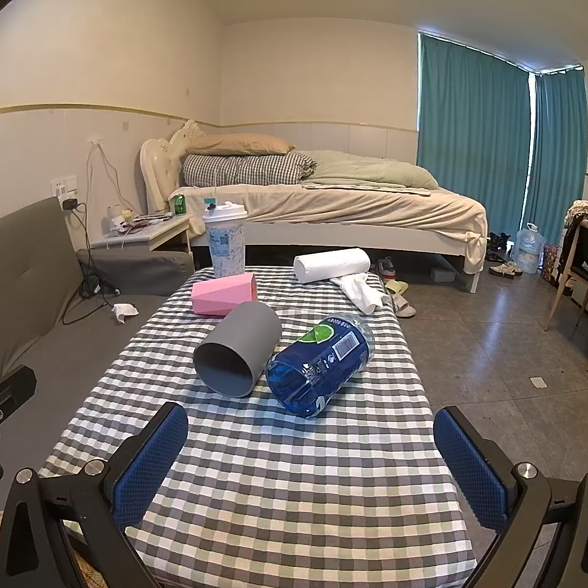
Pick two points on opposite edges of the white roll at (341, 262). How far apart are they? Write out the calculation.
Physical size ≈ 15.0 cm
Edge pixels: (294, 271), (369, 258)
Apparent size = √((369 − 294)² + (271 − 258)²) = 76 px
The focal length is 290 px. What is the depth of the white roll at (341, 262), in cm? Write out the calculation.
Depth = focal length × physical size ÷ apparent size = 290 × 15.0 ÷ 76 = 57.2 cm
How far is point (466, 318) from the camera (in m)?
1.476
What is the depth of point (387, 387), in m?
0.317
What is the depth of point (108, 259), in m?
0.923
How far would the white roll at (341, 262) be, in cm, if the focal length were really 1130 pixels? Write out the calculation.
Depth = focal length × physical size ÷ apparent size = 1130 × 15.0 ÷ 76 = 223.0 cm
